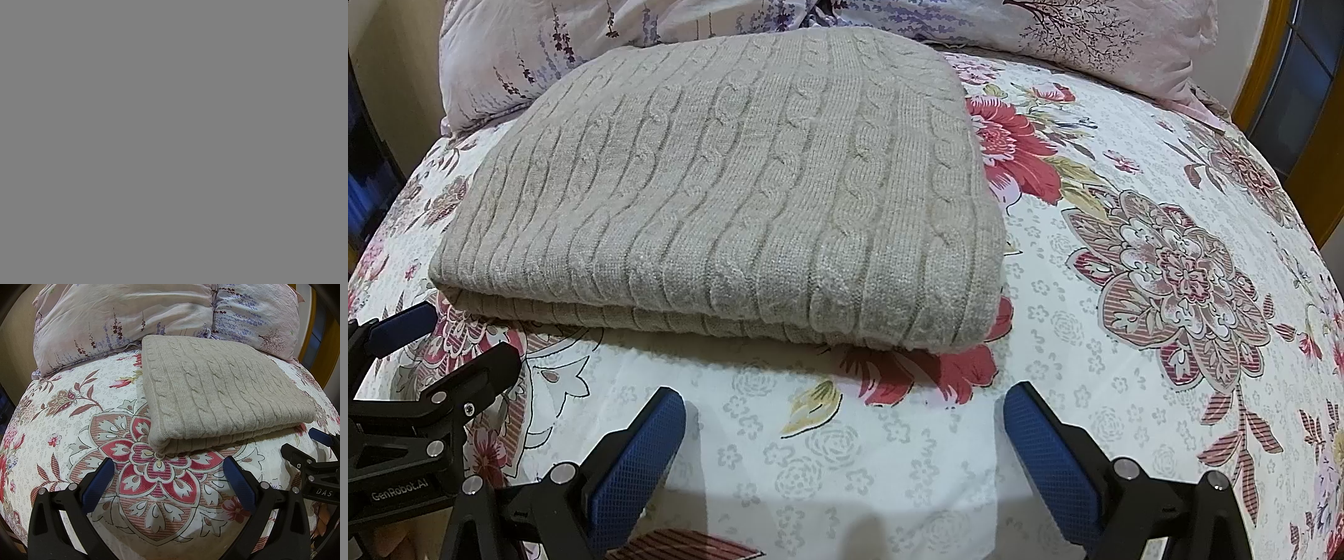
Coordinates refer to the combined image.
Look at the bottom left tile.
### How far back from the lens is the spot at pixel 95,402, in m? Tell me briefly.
The spot at pixel 95,402 has a depth from the camera of 0.158 meters.

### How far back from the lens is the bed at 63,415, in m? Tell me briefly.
The bed at 63,415 has a depth from the camera of 0.145 meters.

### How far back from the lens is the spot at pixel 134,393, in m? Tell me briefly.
The spot at pixel 134,393 has a depth from the camera of 0.163 meters.

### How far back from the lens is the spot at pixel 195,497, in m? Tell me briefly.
The spot at pixel 195,497 has a depth from the camera of 0.090 meters.

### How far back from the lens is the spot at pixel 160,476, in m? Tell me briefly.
The spot at pixel 160,476 has a depth from the camera of 0.101 meters.

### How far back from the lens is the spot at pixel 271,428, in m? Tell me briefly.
The spot at pixel 271,428 has a depth from the camera of 0.110 meters.

